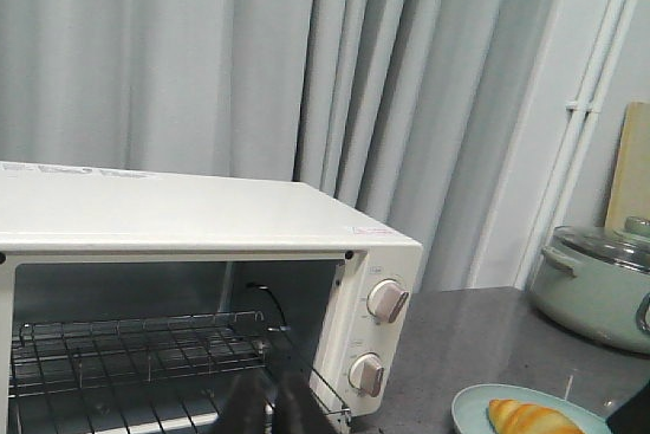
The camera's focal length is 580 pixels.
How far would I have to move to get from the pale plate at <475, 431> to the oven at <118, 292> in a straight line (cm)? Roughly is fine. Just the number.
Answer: 40
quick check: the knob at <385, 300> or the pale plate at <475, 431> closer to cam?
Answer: knob
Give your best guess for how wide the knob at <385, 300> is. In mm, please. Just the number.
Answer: 30
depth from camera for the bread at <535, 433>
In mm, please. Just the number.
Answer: 577
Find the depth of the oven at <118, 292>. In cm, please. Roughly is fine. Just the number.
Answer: 63
